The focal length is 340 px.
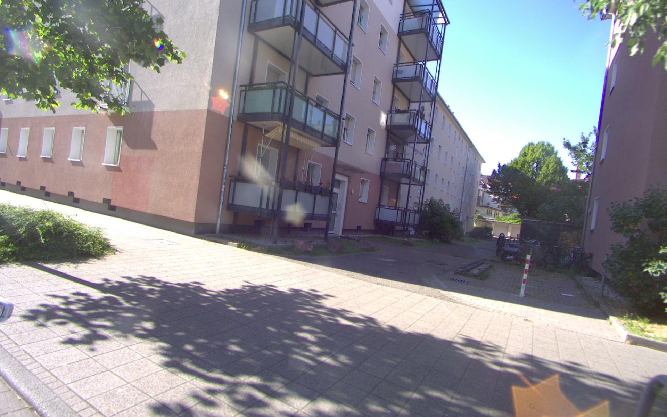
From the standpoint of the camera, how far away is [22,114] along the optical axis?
56.5 feet

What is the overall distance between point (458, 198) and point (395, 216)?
26.9m

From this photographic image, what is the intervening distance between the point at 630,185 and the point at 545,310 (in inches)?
200

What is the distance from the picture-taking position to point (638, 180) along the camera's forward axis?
8433mm

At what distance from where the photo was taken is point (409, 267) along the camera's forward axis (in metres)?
10.4

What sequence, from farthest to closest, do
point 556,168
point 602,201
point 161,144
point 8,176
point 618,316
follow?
point 556,168, point 8,176, point 602,201, point 161,144, point 618,316

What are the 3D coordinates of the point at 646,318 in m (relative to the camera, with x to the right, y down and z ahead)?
(5.93, 1.85, 6.54)

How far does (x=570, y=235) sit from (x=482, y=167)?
43.3 m

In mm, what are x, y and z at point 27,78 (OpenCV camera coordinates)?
(-4675, -2033, 5207)

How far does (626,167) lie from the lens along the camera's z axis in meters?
9.83

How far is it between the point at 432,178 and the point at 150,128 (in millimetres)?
26524

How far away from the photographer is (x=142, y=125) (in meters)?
11.8

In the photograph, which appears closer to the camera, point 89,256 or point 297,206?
point 89,256

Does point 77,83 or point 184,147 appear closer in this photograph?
point 77,83

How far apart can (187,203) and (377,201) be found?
1314 cm

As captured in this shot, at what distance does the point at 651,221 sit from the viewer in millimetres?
7595

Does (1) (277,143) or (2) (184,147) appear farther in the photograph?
(1) (277,143)

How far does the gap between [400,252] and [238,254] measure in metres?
7.69

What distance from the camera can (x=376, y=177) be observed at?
20826 millimetres

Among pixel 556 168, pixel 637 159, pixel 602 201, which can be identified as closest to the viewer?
pixel 637 159

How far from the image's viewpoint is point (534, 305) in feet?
23.1

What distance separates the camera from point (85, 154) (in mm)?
13772

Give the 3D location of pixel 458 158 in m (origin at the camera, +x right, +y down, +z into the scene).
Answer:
(14.97, -6.86, 41.61)
